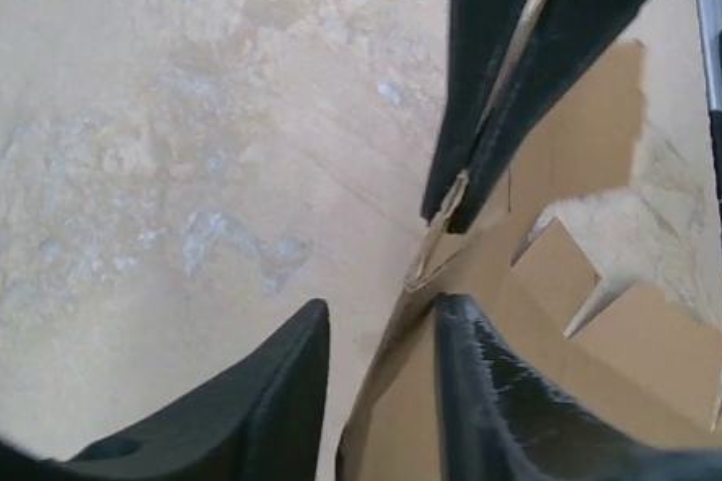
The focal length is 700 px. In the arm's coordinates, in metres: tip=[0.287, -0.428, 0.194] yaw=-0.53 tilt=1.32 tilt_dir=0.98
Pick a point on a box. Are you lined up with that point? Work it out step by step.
Box: at (639, 361)
Going straight down, the gripper lands at: (307, 429)
Gap right in the picture ≈ 0.165 m
Gap up in the picture ≈ 0.040 m
Picture right, in the arm's axes = (cos(yaw), sin(yaw)) = (cos(-0.53), sin(-0.53)) = (0.863, -0.506)
Picture up, in the arm's axes = (-sin(yaw), cos(yaw)) = (0.506, 0.863)
Move = gap right · picture right + gap up · picture up = 0.165 · (0.863, -0.506) + 0.040 · (0.506, 0.863) = (0.163, -0.049) m
New position = tip + move = (0.287, -0.428) + (0.163, -0.049) = (0.450, -0.477) m
Length of the move = √(0.163² + (-0.049)²) = 0.170 m
Lined up (within 0.02 m)? 0.170 ≥ 0.02, so no
